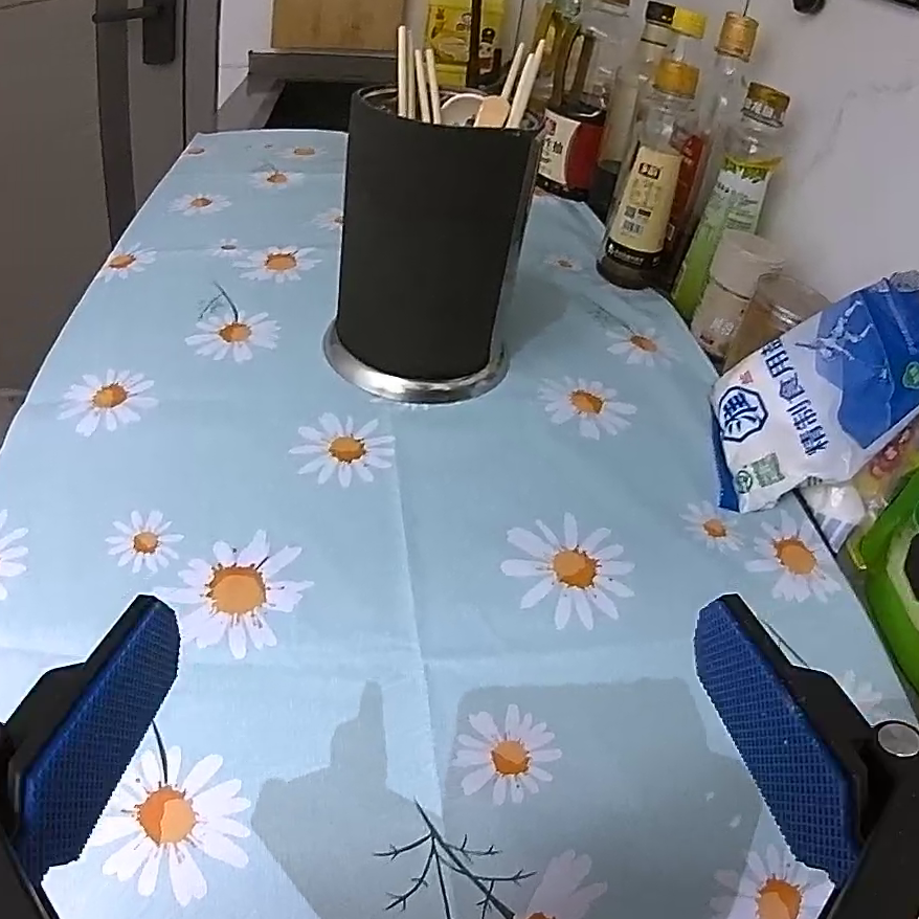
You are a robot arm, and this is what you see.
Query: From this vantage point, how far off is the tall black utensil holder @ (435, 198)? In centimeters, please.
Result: 30.9 centimeters.
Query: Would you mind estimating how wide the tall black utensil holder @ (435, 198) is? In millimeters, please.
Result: 97 millimeters or so.
